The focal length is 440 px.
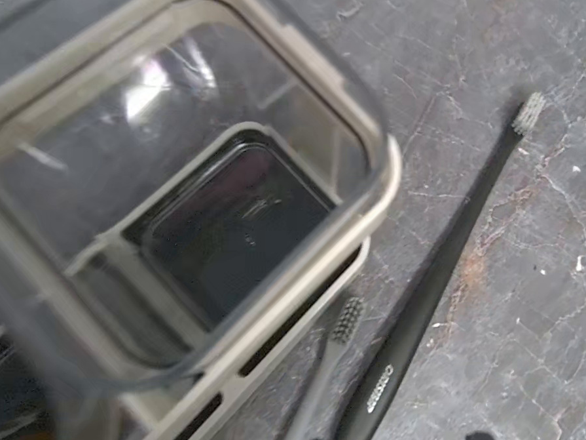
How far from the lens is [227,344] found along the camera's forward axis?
0.330 ft

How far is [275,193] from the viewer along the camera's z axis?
189 mm

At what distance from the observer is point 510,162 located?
206mm

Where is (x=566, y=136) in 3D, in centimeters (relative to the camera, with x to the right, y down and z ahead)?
(14.5, -4.2, 20.7)

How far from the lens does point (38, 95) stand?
0.119 meters

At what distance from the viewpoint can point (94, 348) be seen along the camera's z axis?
10.1cm

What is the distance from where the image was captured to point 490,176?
0.667ft

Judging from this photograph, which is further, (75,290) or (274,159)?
(274,159)

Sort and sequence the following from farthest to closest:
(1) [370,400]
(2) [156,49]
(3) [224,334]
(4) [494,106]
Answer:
(4) [494,106], (1) [370,400], (2) [156,49], (3) [224,334]

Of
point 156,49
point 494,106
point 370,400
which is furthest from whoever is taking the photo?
point 494,106

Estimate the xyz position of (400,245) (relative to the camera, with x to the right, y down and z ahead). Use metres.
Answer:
(0.051, 0.011, 0.200)

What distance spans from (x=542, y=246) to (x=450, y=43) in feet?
0.372

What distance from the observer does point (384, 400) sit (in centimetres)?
18.2

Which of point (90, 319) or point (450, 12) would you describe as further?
point (450, 12)

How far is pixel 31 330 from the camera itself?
4.05 inches

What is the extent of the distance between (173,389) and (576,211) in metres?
0.196

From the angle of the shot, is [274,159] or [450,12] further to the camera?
[450,12]

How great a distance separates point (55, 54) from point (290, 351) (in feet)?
0.415

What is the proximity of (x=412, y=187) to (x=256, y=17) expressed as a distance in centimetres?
11.6

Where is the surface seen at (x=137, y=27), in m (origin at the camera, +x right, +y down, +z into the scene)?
(-0.037, -0.046, 0.122)

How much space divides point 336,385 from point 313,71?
4.95 inches

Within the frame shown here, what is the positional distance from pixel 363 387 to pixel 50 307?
122 mm

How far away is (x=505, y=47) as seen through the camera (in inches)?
8.77
